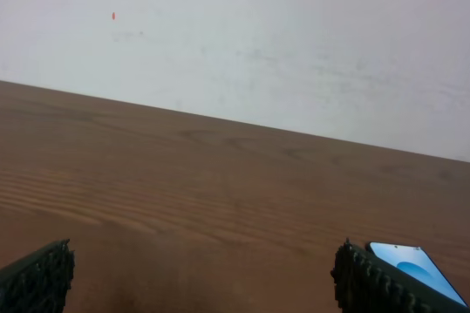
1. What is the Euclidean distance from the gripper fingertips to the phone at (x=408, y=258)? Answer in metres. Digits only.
0.358
